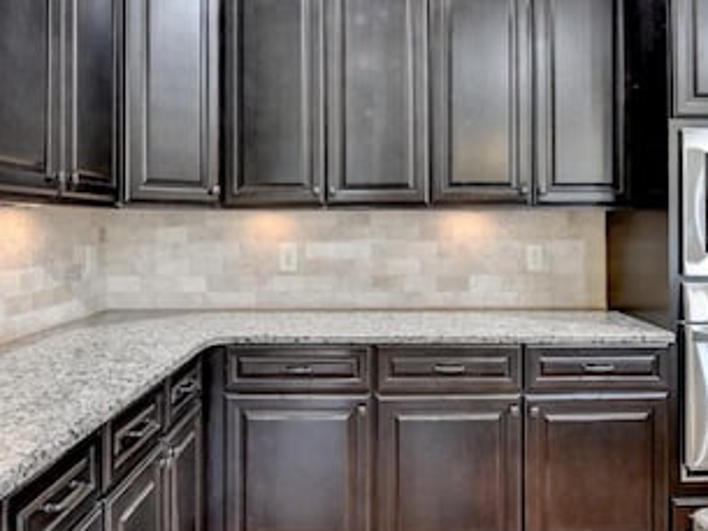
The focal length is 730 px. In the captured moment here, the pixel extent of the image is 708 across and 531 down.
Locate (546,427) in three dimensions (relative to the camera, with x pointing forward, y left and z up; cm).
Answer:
(271, -73, -61)

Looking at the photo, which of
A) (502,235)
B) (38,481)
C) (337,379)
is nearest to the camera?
(38,481)

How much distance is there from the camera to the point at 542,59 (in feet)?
9.69

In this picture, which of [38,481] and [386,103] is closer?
[38,481]

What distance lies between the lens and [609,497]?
2.70 m

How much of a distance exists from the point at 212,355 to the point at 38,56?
122 centimetres

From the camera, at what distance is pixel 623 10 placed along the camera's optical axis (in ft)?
9.59

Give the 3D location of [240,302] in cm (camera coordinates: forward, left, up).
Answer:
(342, 52, -17)

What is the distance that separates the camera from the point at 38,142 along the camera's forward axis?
2.11 m

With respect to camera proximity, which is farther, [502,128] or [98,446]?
[502,128]

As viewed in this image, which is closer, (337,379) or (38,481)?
(38,481)

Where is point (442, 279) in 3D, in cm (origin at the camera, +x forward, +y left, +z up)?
(337, -42, -6)

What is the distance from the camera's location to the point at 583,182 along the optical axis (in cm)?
297

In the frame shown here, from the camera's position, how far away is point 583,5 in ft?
9.65

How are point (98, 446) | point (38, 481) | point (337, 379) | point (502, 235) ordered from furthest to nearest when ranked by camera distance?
point (502, 235) > point (337, 379) > point (98, 446) > point (38, 481)

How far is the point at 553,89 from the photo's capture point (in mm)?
2958

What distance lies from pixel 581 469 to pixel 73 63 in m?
2.27

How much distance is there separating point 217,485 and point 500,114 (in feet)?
6.05

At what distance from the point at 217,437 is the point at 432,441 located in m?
0.80

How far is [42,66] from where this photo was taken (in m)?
2.12

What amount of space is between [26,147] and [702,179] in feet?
7.29

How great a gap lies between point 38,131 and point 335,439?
148 centimetres

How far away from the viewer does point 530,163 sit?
117 inches
